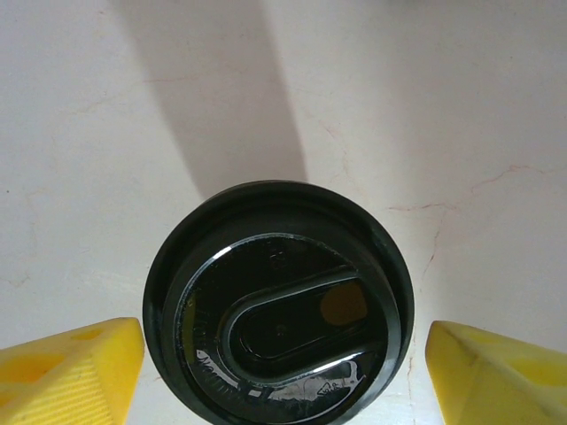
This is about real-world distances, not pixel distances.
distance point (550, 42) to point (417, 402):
0.25 m.
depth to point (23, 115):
0.21 m.
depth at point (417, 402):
0.24 m.
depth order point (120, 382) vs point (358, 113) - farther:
Point (358, 113).
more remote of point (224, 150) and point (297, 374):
Point (224, 150).
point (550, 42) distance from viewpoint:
0.21 m.
